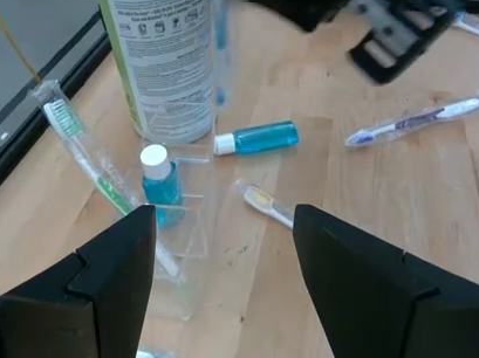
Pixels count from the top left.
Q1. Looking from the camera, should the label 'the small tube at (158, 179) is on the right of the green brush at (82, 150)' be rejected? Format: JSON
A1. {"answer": "no"}

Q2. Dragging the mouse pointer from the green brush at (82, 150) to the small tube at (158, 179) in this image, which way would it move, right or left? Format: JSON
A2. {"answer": "right"}

